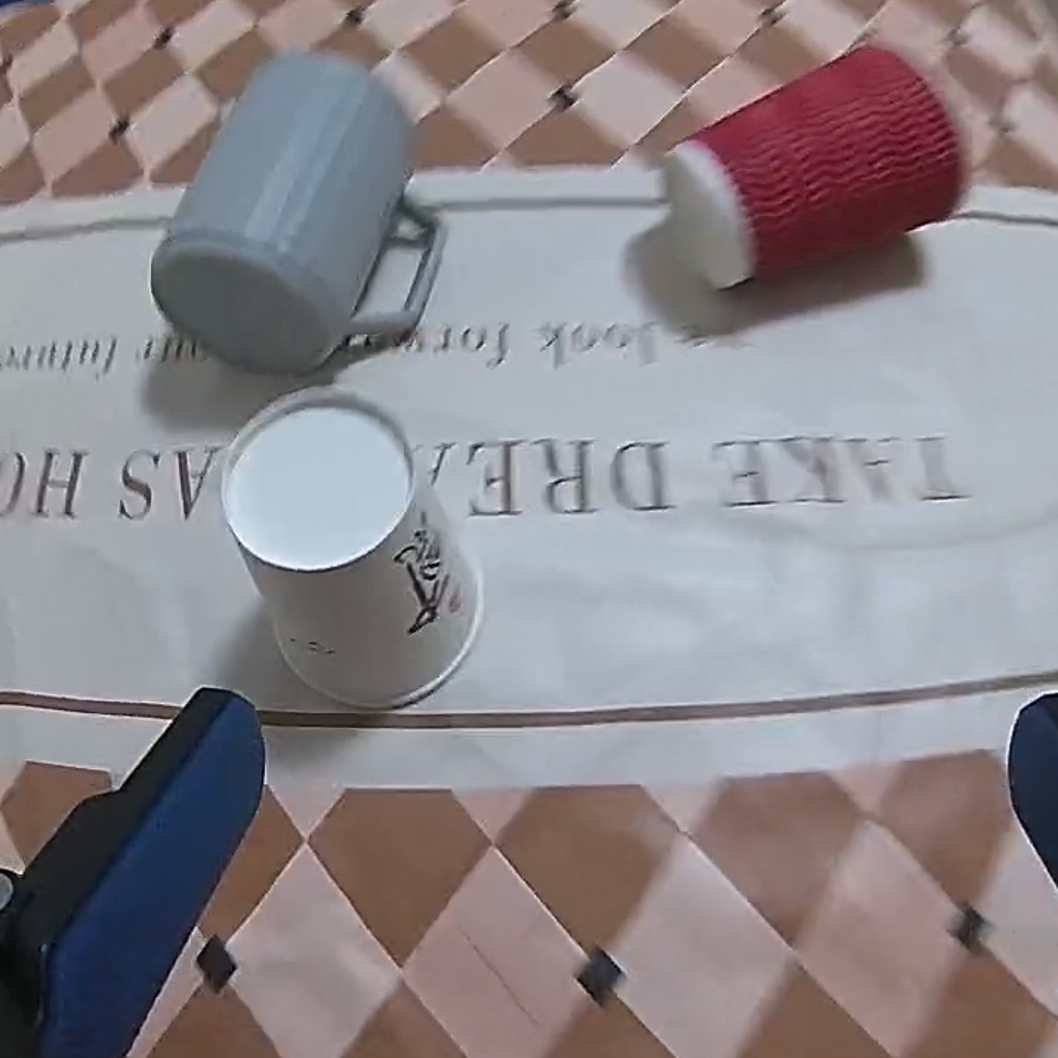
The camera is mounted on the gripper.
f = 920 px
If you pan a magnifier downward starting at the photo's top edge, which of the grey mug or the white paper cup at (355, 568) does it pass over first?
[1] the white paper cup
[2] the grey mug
2
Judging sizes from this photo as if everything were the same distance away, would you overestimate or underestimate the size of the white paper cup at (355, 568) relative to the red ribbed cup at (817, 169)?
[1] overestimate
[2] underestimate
1
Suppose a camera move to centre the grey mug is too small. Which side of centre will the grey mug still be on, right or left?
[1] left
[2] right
1
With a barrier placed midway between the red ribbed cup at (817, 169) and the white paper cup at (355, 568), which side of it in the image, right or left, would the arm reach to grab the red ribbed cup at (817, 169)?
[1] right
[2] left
1
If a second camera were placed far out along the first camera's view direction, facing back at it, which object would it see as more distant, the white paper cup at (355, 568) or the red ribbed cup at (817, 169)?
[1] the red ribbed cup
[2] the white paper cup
2
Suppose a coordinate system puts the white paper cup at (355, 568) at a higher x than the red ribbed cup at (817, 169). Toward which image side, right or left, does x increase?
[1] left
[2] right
1
